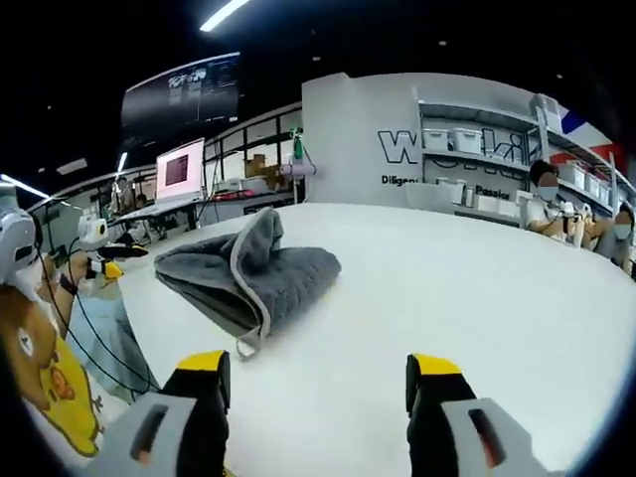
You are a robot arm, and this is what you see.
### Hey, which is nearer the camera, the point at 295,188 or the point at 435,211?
The point at 435,211, I think.

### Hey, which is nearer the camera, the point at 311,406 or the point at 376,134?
The point at 311,406, I think.

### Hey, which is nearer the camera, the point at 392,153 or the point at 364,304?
The point at 364,304, I think.

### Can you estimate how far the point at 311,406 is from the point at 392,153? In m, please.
Approximately 2.9 metres.

